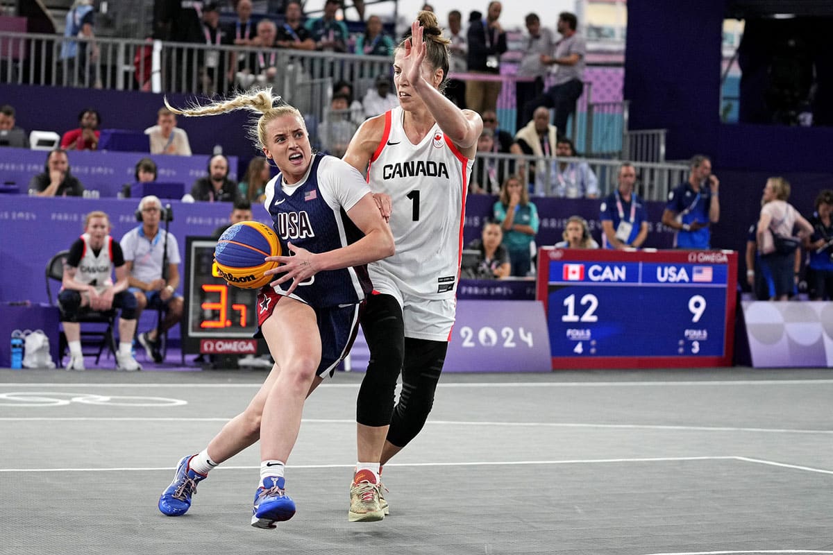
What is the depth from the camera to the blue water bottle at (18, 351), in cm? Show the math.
Edges: (17, 329), (17, 369)
Physical size across the line of sight ≈ 38.4 cm
Size in the image = 369 − 329 = 40 px
Focal length ≈ 1340 px
Distance = focal length × physical size ÷ size in the image = 1340 × 38.4 ÷ 40 = 1286.4 cm
